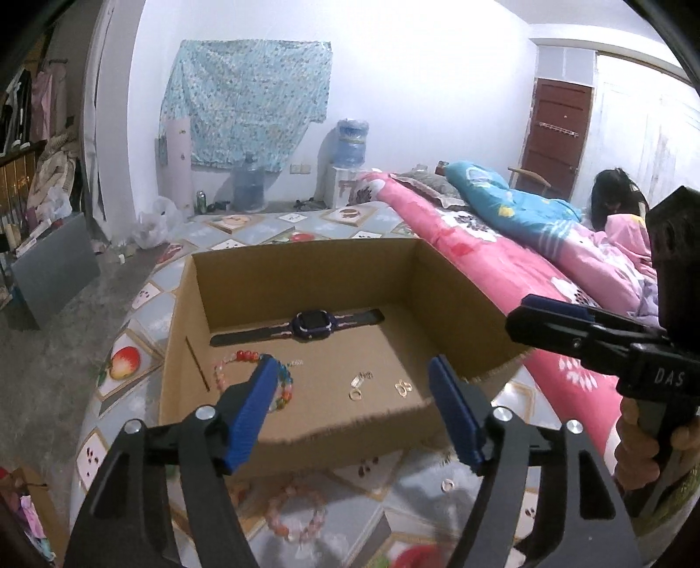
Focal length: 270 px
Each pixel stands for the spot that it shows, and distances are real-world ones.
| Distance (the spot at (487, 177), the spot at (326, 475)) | 38.4 inches |
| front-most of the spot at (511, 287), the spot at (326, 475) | The spot at (326, 475) |
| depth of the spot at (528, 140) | 82.3 inches |
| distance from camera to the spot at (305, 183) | 81.4 inches |
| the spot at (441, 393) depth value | 3.7 inches |
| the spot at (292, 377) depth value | 11.2 inches |
